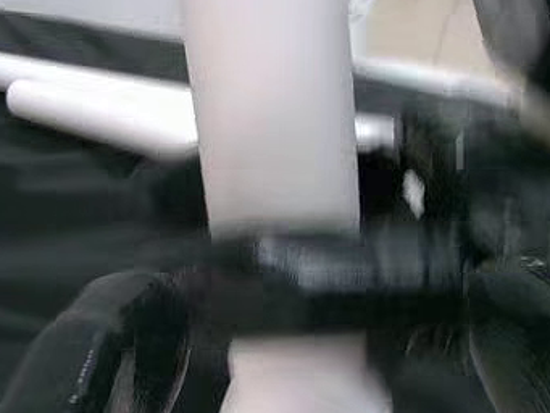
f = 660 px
Can you tell me which is farther away, the surface at x=505, y=378 or the surface at x=4, y=70?
Answer: the surface at x=4, y=70
How do the surface at x=255, y=125 and the surface at x=531, y=355 compare, which is closer to the camera?
Answer: the surface at x=531, y=355
Give me the range from the camera to the surface at x=525, y=168.
Answer: about 5.7 in
What distance separates the surface at x=379, y=139 from the camera?
Answer: about 7.1 in
Depth reading at the surface at x=304, y=231?
Answer: about 5.1 in
